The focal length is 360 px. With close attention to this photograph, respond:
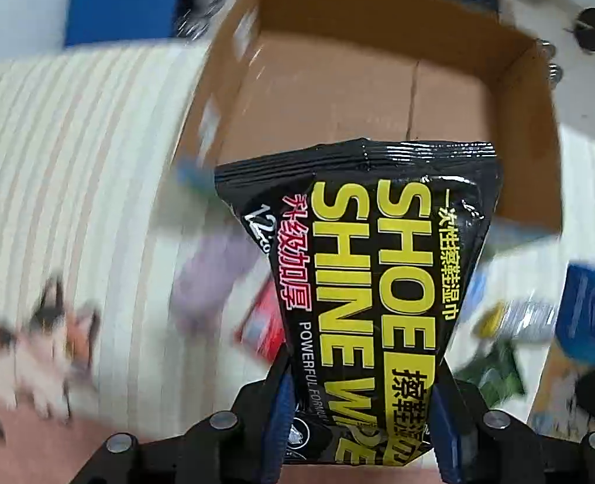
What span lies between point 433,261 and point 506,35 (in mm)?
387

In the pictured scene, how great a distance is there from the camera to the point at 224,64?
30.9cm

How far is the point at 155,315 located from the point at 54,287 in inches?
5.43

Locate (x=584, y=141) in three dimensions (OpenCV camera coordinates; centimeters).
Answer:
(43.1, -16.5, 40.7)

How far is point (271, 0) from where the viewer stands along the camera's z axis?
1.132ft

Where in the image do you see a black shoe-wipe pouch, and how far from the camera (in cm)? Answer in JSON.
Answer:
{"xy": [366, 281], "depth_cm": 9.2}

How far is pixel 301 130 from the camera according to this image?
378 millimetres

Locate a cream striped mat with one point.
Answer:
[50,164]

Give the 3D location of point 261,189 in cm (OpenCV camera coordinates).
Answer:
(-1.0, -1.4, 9.8)

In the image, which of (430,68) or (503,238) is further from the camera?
(430,68)

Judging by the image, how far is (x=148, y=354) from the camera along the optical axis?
33.4 centimetres

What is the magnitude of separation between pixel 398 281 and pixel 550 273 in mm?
400

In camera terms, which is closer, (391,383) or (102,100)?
(391,383)

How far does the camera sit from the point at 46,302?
1.113ft

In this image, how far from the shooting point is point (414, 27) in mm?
347

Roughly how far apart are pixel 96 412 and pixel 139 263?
17.4cm

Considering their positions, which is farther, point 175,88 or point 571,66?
point 571,66

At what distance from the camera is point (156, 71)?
0.399 m

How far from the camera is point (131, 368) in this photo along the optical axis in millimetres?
330
